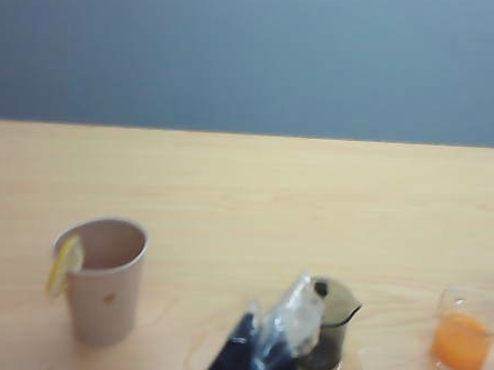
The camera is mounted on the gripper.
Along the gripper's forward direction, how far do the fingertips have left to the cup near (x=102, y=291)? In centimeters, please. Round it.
Still 24 cm.
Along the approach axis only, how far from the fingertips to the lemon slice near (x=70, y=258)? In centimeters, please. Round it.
Something like 24 cm.
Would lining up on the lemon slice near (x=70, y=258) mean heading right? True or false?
false
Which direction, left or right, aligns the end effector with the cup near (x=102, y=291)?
left
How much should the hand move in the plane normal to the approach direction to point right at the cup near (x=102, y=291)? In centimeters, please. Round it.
The alignment correction needed for the cup near (x=102, y=291) in the gripper's own frame is 16 cm left and 24 cm down.
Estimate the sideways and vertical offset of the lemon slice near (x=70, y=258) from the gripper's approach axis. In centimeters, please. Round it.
The gripper should go 18 cm left and 20 cm down.
